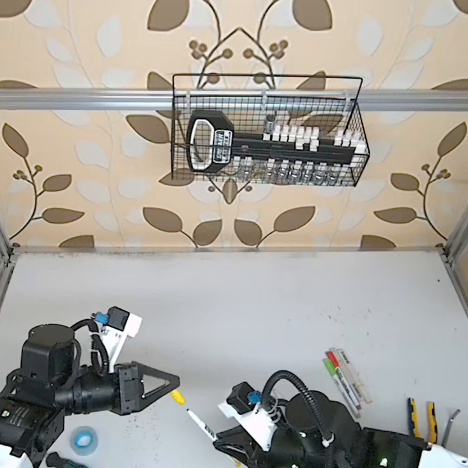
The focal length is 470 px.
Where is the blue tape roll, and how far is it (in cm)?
(83, 440), 91.1 cm
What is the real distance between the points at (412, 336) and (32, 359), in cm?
84.2
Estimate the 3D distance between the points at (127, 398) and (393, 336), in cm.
69.8
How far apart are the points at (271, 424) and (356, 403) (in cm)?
39.8
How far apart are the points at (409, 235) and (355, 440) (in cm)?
84.1
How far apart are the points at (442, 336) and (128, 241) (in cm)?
80.7
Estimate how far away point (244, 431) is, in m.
0.63
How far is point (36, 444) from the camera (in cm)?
53.6
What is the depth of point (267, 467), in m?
0.64
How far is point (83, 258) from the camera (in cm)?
124.6
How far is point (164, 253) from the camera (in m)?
1.25
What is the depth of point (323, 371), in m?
1.02
